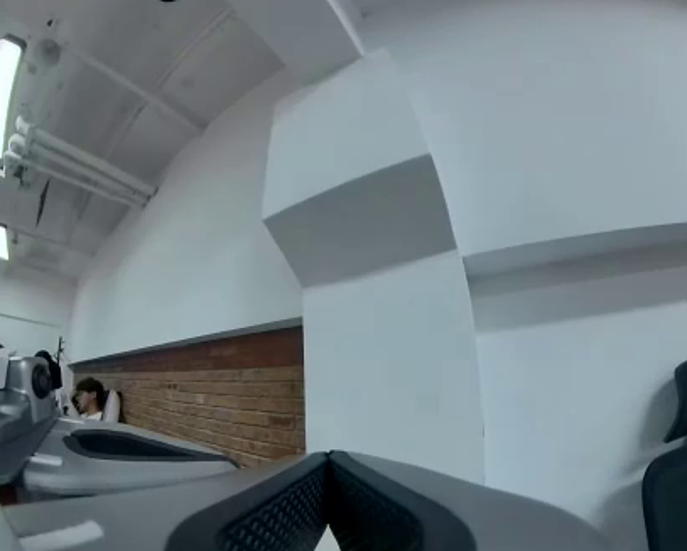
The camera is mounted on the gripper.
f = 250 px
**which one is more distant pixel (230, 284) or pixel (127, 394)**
Pixel (127, 394)

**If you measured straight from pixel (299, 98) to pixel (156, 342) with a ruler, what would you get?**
1.333 meters

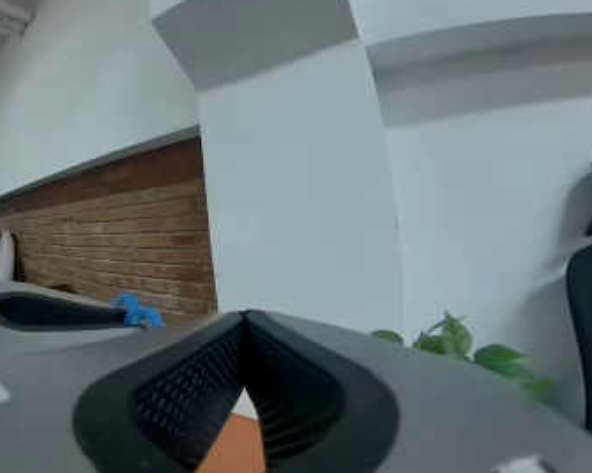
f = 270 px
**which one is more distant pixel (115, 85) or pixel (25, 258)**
Pixel (25, 258)

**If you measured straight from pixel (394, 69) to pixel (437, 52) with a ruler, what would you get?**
0.113 meters

